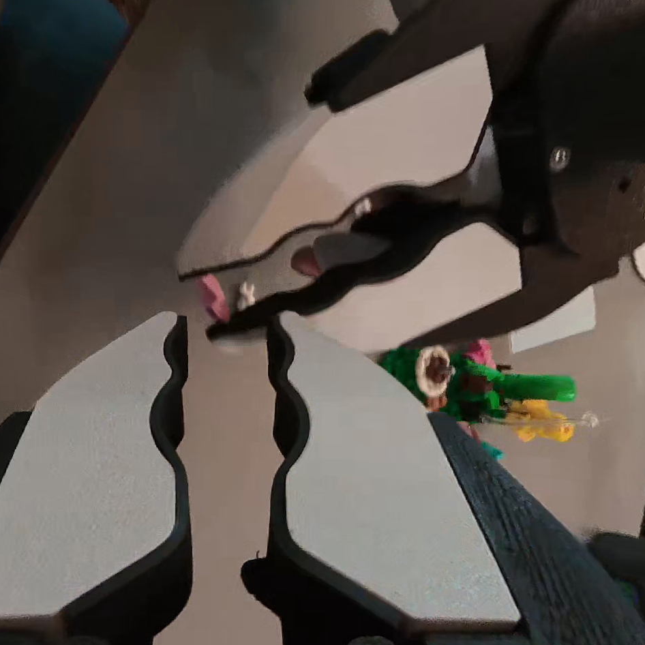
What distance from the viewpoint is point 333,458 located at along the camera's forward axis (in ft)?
0.28

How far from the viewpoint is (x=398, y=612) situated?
6.4cm

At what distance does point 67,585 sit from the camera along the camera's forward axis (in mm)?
60

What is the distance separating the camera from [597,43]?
0.15 meters

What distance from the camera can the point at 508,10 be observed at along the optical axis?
14.6 cm

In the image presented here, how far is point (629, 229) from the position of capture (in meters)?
0.18

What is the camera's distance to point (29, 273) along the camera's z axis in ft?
0.61

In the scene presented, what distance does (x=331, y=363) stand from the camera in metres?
0.11
